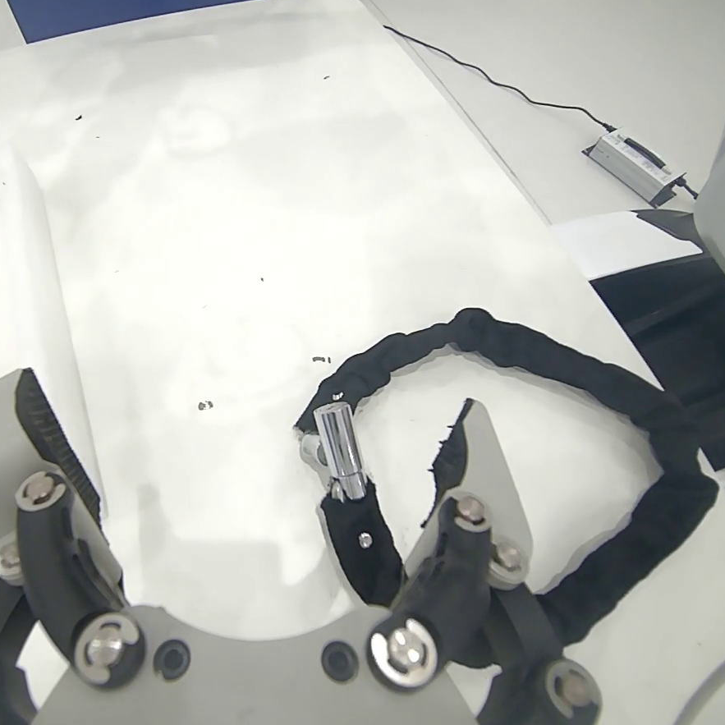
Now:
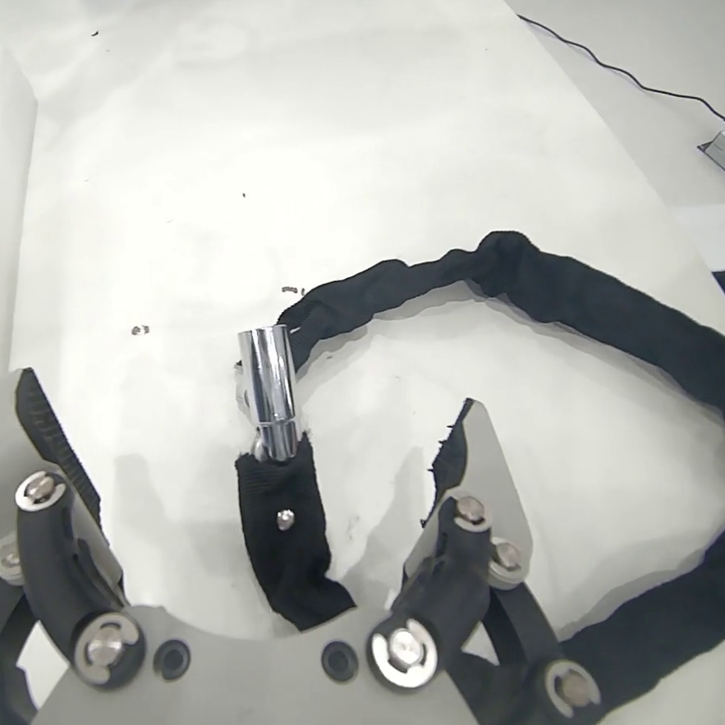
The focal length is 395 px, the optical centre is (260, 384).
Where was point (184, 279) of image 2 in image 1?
[231, 358]
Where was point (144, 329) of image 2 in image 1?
[208, 404]
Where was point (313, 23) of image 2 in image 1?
[280, 111]
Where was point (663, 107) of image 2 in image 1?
[550, 119]
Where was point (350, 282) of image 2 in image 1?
[370, 353]
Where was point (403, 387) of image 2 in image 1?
[419, 428]
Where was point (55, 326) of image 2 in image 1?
[128, 409]
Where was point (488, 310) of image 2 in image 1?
[465, 361]
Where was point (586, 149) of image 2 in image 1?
[512, 221]
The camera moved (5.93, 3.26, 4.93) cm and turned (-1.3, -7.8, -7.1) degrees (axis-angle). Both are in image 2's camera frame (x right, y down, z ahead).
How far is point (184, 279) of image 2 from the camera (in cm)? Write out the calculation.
Match in image 1: (231, 358)
Lens distortion: small
Corrected for the turn = (231, 358) rotated by (1.3, 7.8, 7.1) degrees = (289, 349)
Shift in x = 289 - 184 = 105 px
Pixels from centre = 289 - 260 = 29 px
Depth = (focal length · move right - pixels from centre · move ahead) / shift = (395 · 5.93 - 29 · 4.93) / 105 = (2342.35 - 142.97) / 105 = 2199.38 / 105 = 20.9 cm
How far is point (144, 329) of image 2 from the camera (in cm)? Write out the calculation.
Match in image 1: (208, 404)
Lens distortion: small
Corrected for the turn = (208, 404) rotated by (1.3, 7.8, 7.1) degrees = (260, 392)
Shift in x = 260 - 144 = 116 px
Pixels from centre = 260 - 260 = 0 px
Depth = (focal length · move right - pixels from centre · move ahead) / shift = (395 · 5.93 - 0 · 4.93) / 116 = (2342.35 - 0) / 116 = 2342.35 / 116 = 20.2 cm
